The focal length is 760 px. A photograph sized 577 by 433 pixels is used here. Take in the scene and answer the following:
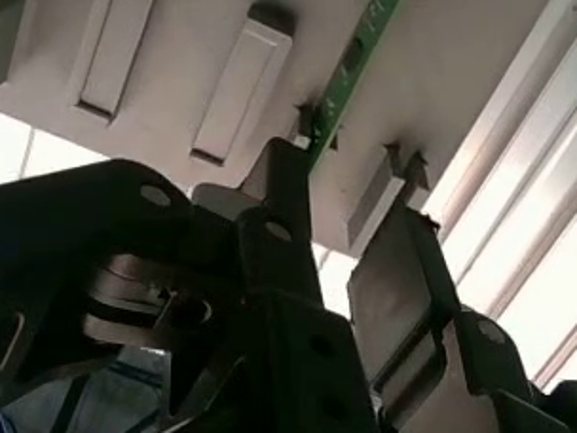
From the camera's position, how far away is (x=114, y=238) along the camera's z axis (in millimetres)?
101

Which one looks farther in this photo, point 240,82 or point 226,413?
point 240,82

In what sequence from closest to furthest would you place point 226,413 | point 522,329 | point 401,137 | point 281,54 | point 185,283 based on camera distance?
point 226,413 < point 185,283 < point 281,54 < point 401,137 < point 522,329

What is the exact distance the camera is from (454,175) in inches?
11.54

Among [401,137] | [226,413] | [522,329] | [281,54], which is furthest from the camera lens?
[522,329]

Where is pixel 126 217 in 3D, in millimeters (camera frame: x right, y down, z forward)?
(-22, 0, 105)

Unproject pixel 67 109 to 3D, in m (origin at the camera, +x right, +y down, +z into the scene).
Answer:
(-0.081, -0.039, 0.278)

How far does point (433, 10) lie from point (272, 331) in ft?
0.63

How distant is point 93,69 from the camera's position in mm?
262

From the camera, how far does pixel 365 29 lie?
0.25 metres

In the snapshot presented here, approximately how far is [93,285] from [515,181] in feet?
0.73

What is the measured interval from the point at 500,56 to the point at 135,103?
0.427 ft

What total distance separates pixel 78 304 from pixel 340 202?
193mm

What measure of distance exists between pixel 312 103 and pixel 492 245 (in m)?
0.10

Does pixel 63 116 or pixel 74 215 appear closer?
pixel 74 215

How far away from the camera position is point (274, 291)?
102 mm

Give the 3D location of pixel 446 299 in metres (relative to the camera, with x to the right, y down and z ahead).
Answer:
(0.028, 0.014, 0.131)

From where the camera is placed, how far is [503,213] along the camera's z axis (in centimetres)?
30.0

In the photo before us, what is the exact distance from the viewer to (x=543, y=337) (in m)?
0.33

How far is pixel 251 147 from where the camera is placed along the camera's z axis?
0.28 metres

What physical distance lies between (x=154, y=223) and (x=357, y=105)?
0.17 m

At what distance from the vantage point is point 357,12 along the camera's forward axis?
25.7 cm

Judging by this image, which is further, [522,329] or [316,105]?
[522,329]
